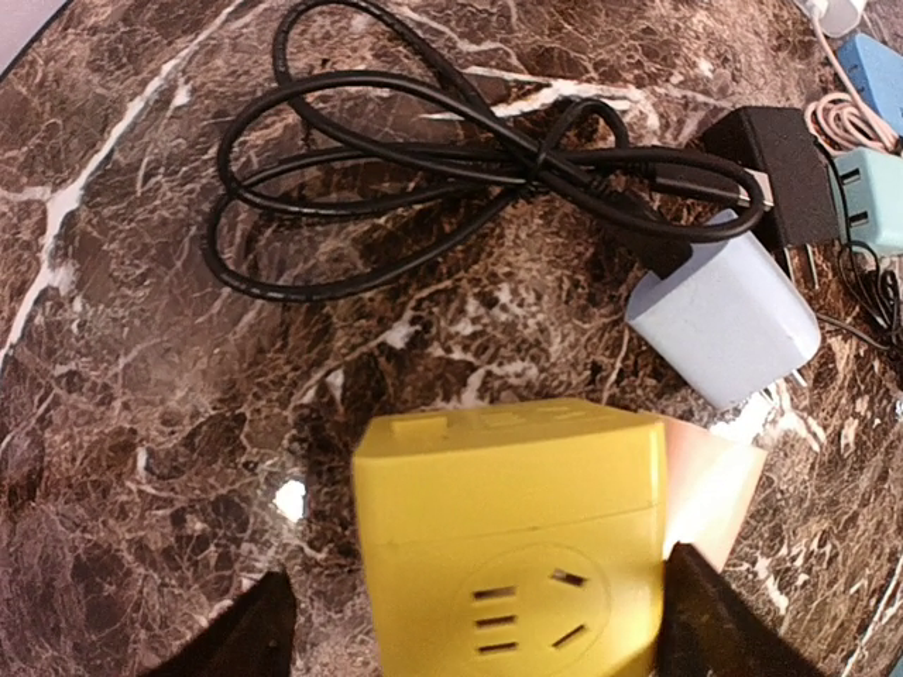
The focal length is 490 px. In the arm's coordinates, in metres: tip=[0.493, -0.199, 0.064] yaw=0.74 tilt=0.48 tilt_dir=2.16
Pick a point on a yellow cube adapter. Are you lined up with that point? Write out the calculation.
Yellow cube adapter: pixel (512, 521)
Spot straight below the gripper: (451, 597)
Offset right in the picture ≈ 0.009 m
Offset up in the picture ≈ 0.022 m
Picture right, in the arm's axes = (cos(yaw), sin(yaw)) = (cos(0.74), sin(0.74)) = (0.738, 0.674)
Picture up, in the arm's axes = (-sin(yaw), cos(yaw)) = (-0.674, 0.738)
Move = offset right × picture right + offset up × picture up = 0.009 × (0.738, 0.674) + 0.022 × (-0.674, 0.738) = (-0.008, 0.022) m
New position = tip + move = (0.493, -0.199) + (-0.008, 0.022) = (0.485, -0.177) m
Length of the move = √((-0.008)² + 0.022²) = 0.023 m
Lined up (within 0.02 m)? 0.023 ≥ 0.02, so no
